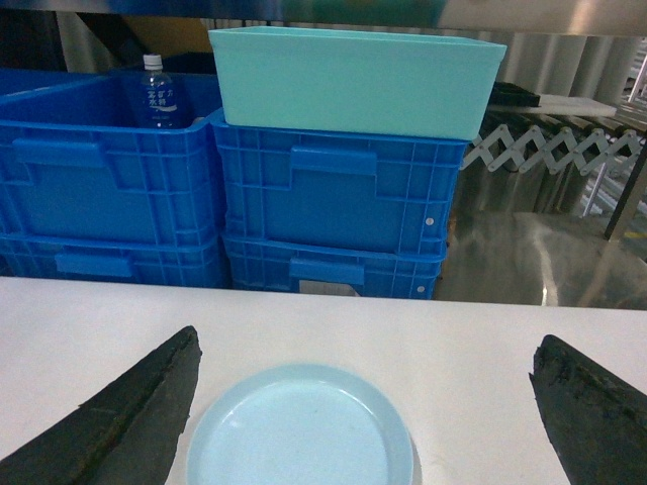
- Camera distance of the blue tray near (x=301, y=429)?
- 36.8 cm
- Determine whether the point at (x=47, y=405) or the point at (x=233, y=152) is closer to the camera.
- the point at (x=47, y=405)
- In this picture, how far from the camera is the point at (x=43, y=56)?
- 110.8 cm
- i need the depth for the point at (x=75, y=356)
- 44.1 cm
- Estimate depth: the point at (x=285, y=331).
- 48.6 cm
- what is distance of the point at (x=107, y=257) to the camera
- 54.9 cm
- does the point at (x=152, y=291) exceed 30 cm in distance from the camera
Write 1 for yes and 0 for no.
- 1
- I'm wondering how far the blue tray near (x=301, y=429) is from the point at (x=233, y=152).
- 33.4 cm
